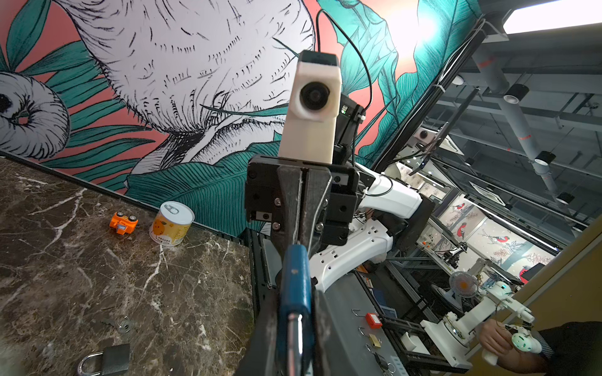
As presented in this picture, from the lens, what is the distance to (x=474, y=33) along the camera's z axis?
631 millimetres

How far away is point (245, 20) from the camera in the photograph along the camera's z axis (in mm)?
489

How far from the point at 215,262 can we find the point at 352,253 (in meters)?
0.331

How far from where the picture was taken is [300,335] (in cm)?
6.7

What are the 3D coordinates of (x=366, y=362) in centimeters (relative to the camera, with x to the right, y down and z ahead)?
(18.8, 44.3, 54.9)

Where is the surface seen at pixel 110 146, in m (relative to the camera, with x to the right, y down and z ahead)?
(-0.459, -0.080, 0.526)

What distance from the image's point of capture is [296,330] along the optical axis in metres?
0.068

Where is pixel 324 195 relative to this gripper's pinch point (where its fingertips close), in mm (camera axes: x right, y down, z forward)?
(23, -41, 66)

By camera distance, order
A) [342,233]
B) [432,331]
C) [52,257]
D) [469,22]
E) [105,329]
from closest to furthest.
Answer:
[342,233] < [105,329] < [52,257] < [469,22] < [432,331]

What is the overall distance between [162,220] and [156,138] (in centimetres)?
21.4

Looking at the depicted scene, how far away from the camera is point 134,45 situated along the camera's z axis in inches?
18.13

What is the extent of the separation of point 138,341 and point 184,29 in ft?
1.843

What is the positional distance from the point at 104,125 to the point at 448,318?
1299mm

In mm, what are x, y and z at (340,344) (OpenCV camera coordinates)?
(14, 45, 63)

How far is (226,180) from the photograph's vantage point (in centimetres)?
63.7

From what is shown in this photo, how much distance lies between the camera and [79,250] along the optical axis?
36.3 centimetres

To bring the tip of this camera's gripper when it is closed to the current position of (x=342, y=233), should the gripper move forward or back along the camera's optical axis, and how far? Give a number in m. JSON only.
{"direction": "forward", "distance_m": 0.104}

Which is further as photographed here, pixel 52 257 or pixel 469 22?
pixel 469 22

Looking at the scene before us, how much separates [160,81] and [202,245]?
0.386 meters

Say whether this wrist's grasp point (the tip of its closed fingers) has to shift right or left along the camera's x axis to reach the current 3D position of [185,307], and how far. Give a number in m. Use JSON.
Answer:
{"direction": "left", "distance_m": 0.202}

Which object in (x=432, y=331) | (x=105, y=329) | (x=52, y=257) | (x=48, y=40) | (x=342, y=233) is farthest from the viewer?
(x=432, y=331)

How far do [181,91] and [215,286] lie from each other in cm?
43.9

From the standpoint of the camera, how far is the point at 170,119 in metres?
0.534

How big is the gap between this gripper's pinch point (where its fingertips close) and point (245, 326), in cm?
42.1

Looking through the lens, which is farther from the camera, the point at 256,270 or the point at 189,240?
the point at 256,270

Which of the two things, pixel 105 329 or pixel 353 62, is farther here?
pixel 353 62

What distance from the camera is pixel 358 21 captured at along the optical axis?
0.548 metres
